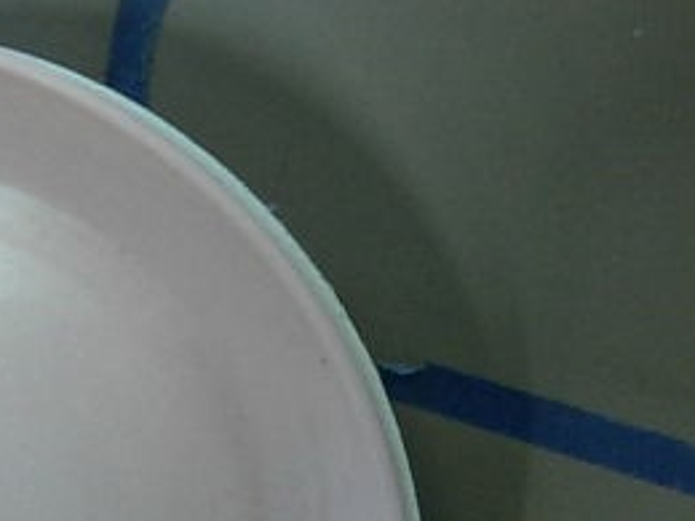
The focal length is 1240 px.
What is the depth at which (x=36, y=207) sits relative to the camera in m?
0.241

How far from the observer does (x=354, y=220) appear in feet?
0.797

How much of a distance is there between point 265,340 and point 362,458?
0.091 feet

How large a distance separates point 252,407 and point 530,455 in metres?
0.054

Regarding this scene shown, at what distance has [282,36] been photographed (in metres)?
0.238

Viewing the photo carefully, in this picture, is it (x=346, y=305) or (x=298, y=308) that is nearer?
(x=298, y=308)

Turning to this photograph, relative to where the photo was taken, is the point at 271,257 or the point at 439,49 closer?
the point at 271,257

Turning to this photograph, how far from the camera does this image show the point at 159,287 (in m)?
0.240

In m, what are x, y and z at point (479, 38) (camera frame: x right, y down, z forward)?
(0.024, -0.040, 0.232)

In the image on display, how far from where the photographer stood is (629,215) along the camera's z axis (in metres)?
0.235

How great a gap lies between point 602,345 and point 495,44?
0.060 m

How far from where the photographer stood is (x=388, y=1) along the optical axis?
0.233 meters

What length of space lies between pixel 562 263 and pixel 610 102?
0.100 feet

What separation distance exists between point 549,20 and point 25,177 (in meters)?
0.102

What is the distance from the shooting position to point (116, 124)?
0.691ft

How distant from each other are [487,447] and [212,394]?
0.180 feet

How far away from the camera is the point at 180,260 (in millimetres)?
233

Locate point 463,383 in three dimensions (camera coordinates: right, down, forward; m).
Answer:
(0.022, 0.024, 0.246)

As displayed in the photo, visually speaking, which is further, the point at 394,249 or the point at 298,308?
the point at 394,249

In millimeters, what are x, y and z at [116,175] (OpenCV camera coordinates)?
(-42, -16, 224)

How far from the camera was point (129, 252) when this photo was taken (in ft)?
0.781
